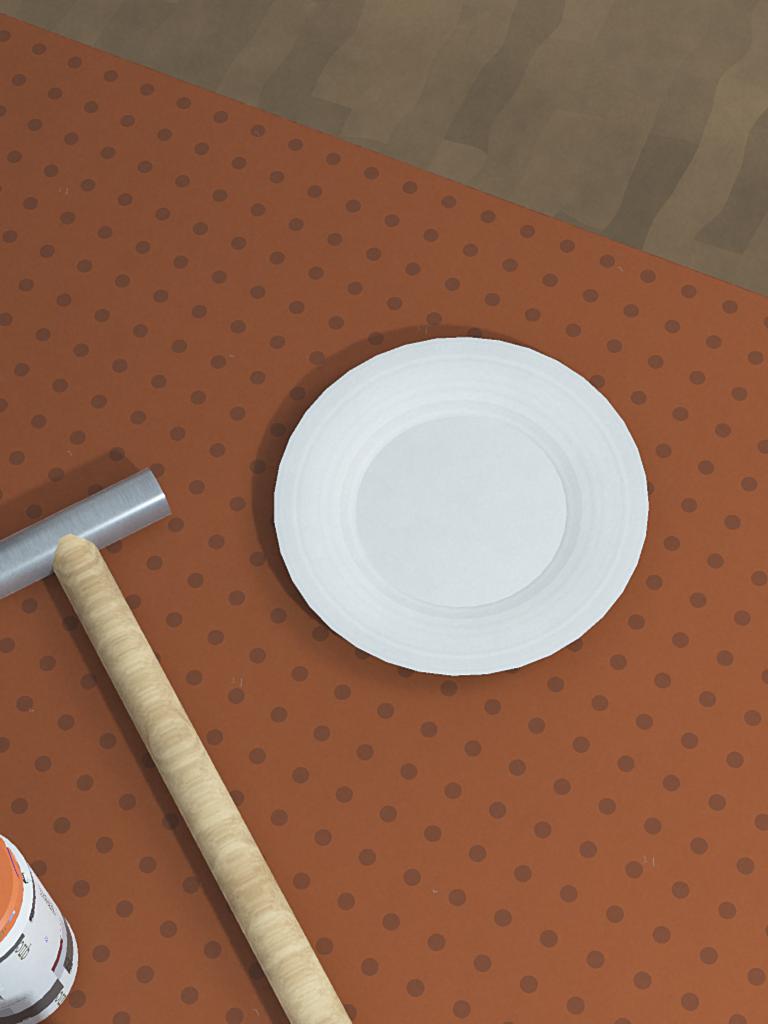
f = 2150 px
How far is the plate located at column 461, row 506 from the surface at column 747, row 263?
Approximately 106.3 cm
Which is nearer to us in this shot, the surface at column 747, row 263 or the surface at column 412, row 445?
The surface at column 412, row 445
How much distance separates the camera from the surface at column 514, row 556?
Approximately 110.5 cm
Distance of the plate located at column 461, row 506 from the lens?
Approximately 111.9 cm
